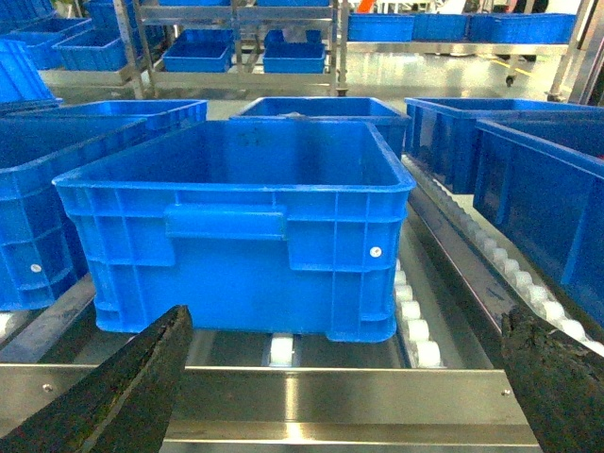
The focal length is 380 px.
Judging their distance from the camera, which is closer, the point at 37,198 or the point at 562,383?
the point at 562,383

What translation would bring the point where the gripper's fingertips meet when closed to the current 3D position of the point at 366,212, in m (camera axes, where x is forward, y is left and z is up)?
(0.218, -0.040, 0.041)

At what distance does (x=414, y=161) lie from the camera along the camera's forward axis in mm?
1058

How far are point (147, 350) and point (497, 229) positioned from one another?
684 millimetres

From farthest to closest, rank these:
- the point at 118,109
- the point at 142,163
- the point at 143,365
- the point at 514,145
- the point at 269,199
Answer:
the point at 118,109 → the point at 514,145 → the point at 142,163 → the point at 269,199 → the point at 143,365

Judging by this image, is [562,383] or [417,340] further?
[417,340]

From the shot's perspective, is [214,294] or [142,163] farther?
[142,163]

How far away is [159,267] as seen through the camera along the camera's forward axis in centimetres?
35.2

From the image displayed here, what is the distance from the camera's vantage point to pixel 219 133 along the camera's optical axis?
71.5cm

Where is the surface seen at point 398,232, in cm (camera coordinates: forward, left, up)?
(34.6, -8.3, 0.2)

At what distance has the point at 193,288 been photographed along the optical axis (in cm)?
36.1

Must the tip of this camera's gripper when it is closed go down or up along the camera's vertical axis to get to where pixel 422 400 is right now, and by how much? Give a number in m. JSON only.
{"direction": "down", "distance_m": 0.126}

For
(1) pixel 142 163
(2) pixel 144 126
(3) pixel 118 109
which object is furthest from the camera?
(3) pixel 118 109

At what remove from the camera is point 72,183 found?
0.319 m

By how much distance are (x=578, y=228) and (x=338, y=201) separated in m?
0.317

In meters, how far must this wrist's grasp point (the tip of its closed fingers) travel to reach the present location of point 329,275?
0.247

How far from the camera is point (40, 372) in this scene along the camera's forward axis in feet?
1.073

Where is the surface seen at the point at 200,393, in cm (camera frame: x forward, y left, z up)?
(33.1, 9.5, -14.0)

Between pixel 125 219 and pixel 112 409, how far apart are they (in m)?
0.296

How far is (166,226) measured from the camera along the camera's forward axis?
12.37 inches

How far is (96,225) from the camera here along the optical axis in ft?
1.089

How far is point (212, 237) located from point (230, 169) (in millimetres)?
448

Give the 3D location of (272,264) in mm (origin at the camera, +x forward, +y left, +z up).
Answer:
(344, 33, -27)

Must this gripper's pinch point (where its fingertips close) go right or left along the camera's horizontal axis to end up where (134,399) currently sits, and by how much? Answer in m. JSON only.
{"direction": "left", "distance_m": 0.043}

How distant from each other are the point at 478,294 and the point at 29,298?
513 millimetres

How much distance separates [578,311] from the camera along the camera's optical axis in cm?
47.7

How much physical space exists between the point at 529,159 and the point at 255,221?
45.2 centimetres
